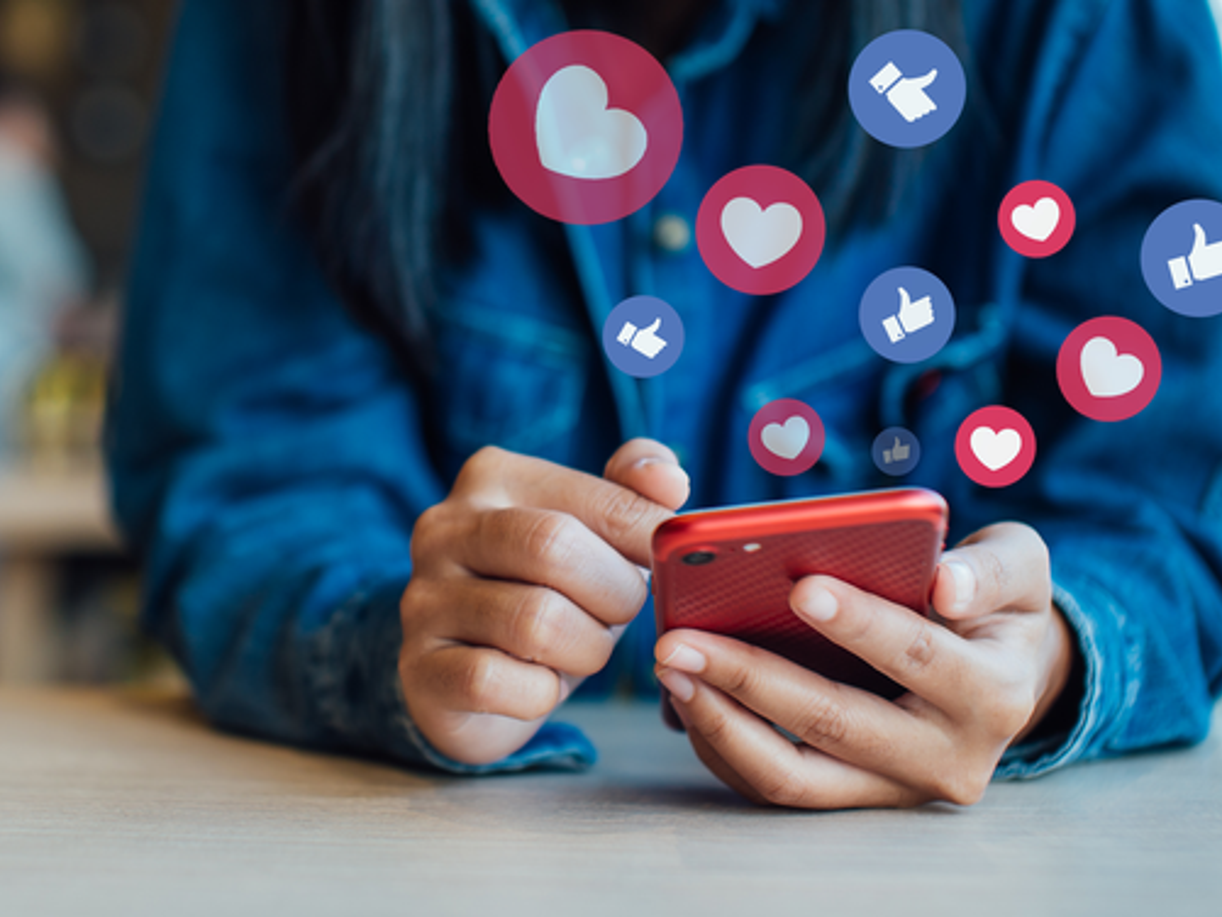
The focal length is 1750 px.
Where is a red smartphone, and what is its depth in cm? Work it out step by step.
Position in the image: (791, 549)
Edges: (657, 588), (942, 549)
Size in pixels = √((942 - 657)² + (588 - 549)²) = 288 px
Real size ≈ 7.7 cm
Depth = focal length · real size / size in pixels = 1750 · 7.7 / 288 = 46.8 cm
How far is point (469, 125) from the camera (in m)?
0.676
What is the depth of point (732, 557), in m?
0.467
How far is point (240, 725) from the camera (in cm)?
66.2
